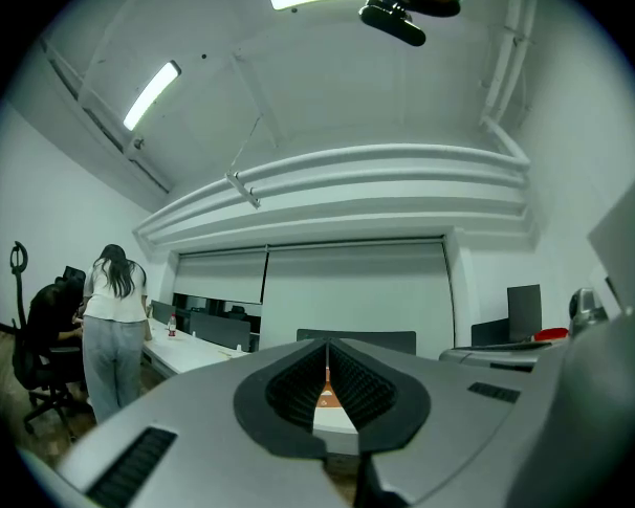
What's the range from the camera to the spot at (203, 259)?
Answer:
2.037 m
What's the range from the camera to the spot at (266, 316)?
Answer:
1.480 m
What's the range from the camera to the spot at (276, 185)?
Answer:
1.236 m
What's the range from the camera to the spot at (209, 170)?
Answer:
2.325 m
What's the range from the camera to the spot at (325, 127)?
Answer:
1.772 m
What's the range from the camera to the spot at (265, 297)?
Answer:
1.557 m
